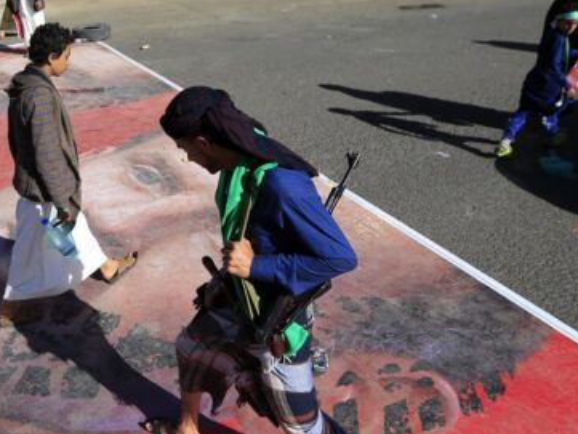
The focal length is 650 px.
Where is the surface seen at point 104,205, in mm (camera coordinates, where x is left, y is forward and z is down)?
(1666, 5894, -102)

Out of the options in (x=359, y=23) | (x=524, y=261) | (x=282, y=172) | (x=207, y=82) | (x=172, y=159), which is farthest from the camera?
(x=359, y=23)

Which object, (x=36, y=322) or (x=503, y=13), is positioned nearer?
(x=36, y=322)

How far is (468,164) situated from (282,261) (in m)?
4.91

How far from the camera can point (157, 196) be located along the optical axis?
6.05 metres

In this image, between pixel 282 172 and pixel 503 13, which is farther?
pixel 503 13

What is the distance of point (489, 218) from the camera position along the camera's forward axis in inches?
226

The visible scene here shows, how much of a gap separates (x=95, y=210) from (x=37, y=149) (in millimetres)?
2041

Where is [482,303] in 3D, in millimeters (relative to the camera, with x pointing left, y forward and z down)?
(-1363, 4546, 608)

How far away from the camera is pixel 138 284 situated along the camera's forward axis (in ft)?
15.7

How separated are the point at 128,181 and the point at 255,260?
4.27 m

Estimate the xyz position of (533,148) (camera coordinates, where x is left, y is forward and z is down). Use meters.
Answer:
(-2.70, 7.10, -0.76)

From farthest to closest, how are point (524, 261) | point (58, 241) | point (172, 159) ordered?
1. point (172, 159)
2. point (524, 261)
3. point (58, 241)

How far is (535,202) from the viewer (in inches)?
236

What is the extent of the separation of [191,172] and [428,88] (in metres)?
4.24

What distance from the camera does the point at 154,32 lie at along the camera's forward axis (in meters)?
12.4

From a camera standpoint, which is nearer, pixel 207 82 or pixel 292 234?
pixel 292 234

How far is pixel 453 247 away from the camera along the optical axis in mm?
5287

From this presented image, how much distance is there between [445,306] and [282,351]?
2226 mm

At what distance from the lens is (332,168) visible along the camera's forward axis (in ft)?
22.0

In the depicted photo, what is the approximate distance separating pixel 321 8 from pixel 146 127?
27.1ft

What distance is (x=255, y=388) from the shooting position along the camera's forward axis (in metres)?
2.84

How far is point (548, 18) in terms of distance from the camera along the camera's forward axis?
6.44 metres
